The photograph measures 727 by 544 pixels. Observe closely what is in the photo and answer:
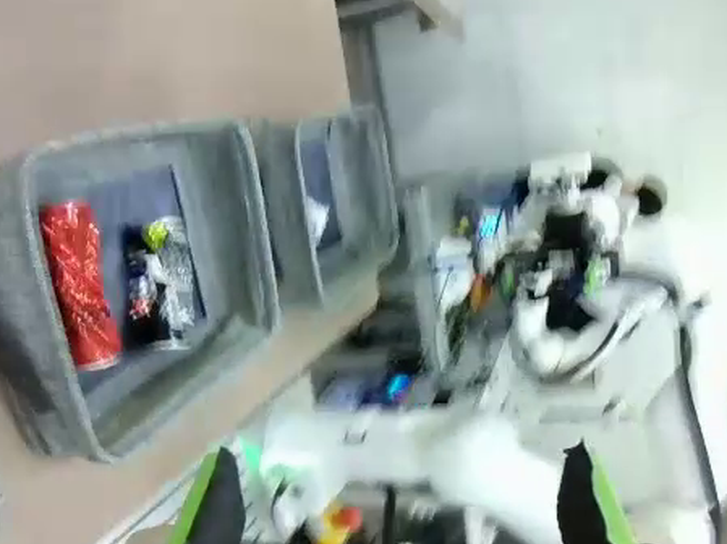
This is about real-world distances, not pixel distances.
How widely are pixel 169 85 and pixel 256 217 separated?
17.1 centimetres

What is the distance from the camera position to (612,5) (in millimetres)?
2980

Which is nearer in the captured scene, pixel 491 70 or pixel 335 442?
pixel 335 442

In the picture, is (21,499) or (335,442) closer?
(21,499)

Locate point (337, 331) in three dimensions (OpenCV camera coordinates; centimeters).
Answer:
(-4.0, 9.0, 90.0)

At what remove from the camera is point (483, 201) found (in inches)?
109.54

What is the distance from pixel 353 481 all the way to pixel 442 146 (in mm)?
2964

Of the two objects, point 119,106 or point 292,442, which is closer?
point 119,106

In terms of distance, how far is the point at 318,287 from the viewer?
673 mm

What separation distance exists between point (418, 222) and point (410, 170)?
5.936 feet

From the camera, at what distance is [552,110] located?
3.284 m

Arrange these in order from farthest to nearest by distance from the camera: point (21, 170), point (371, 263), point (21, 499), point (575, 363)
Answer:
point (575, 363)
point (371, 263)
point (21, 499)
point (21, 170)

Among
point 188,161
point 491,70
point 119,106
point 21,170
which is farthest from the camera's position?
point 491,70

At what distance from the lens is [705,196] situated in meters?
3.044

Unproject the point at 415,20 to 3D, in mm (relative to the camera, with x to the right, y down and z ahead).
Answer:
(321, -1586, 3467)

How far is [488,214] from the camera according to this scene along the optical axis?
274.6 centimetres

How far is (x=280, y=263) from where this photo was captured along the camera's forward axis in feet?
2.252

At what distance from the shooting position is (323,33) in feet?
2.996

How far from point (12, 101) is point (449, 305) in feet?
5.749

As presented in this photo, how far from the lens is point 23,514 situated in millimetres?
369

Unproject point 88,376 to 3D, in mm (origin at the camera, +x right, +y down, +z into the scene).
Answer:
(-227, 83, 443)

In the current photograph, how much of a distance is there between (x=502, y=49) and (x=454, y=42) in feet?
0.994

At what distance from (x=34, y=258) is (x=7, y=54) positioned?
0.196m
